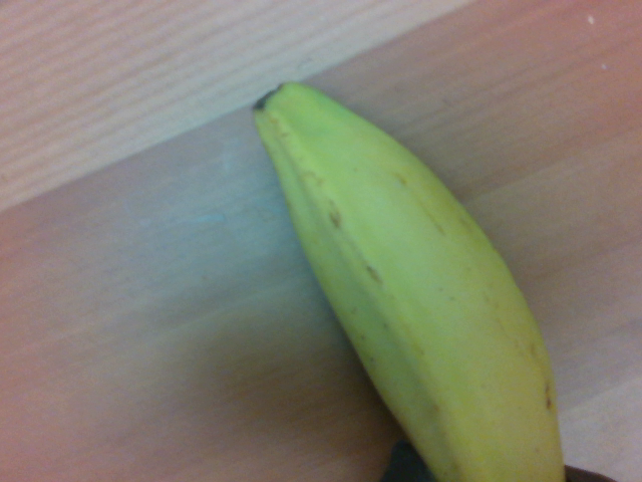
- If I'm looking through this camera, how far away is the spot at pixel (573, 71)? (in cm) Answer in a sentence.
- The estimated depth of the spot at pixel (573, 71) from the camera is 11.8 centimetres.
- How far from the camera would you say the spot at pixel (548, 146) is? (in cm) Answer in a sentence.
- The range from the camera to the spot at pixel (548, 146) is 12.0 centimetres.
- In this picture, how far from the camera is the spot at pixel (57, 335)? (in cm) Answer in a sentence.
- In this image, the depth of the spot at pixel (57, 335) is roughly 12.2 centimetres.
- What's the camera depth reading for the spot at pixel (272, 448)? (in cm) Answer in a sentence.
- Measured from the camera, the spot at pixel (272, 448) is 12.6 centimetres away.
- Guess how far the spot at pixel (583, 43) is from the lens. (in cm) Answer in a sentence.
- The depth of the spot at pixel (583, 43) is 11.8 centimetres.
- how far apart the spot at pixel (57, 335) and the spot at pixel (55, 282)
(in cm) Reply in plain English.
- Straight-line distance, the spot at pixel (57, 335) to the spot at pixel (55, 282): 1.1 centimetres.
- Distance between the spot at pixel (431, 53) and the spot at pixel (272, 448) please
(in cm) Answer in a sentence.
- The actual distance between the spot at pixel (431, 53) and the spot at pixel (272, 448) is close to 8.5 centimetres.
